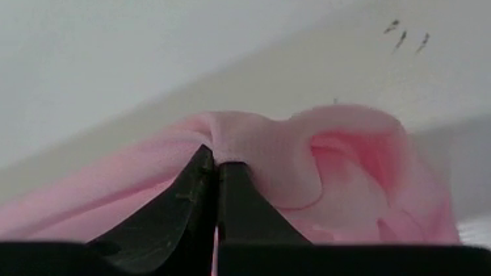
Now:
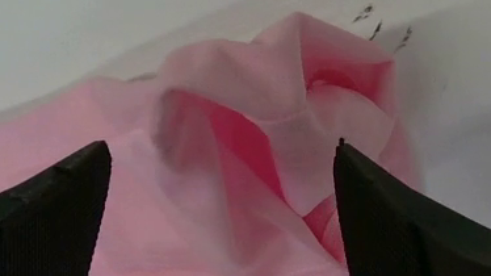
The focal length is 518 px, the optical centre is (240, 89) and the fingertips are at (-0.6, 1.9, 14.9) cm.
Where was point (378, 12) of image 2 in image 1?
[403, 24]
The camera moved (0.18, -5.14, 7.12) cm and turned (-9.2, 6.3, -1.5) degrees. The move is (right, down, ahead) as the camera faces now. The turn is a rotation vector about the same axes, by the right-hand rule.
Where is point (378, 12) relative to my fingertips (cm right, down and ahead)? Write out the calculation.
Same point in image 1: (403, 24)
Lens distortion: small
With the camera's turn undone = (403, 24) rotated by (9.2, -6.3, 1.5) degrees = (349, -56)
Disparity in y = -56 - 12 = -68 px
Pixels from centre = -56 - 89 = -145 px
Depth = (focal length * move down - pixels from centre * move ahead) / disparity = (518 * (-5.14) - (-145) * 7.12) / (-68) = (-2662.52 - (-1032.4)) / (-68) = -1630.12 / (-68) = 24.0 cm
Right of the camera = (x - centre x) * depth / focal length = (378 - 240) * 24.0 / 518 = 6.4 cm
Down from the camera = (y - centre y) * depth / focal length = (12 - 89) * 24.0 / 518 = -3.6 cm
From the fingertips = (right, down, depth) - fingertips = (6.4, -3.6, 24.0) - (-0.6, 1.9, 14.9) = (7.0, -5.5, 9.1) cm
Between the fingers? no
